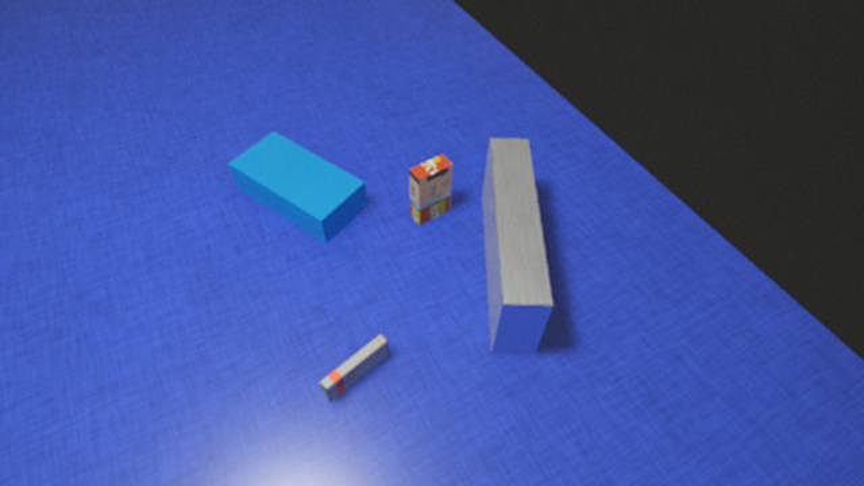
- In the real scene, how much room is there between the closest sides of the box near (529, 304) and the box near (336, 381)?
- Roughly 8.2 cm.
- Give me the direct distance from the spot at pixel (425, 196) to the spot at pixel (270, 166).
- Roughly 15.6 cm.
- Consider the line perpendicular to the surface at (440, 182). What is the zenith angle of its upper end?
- Roughly 90 deg.
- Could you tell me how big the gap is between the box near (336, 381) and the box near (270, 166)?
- Roughly 12.1 cm.
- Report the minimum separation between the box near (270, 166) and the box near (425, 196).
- Roughly 4.4 cm.
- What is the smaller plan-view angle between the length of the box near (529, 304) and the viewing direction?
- Roughly 0 deg.
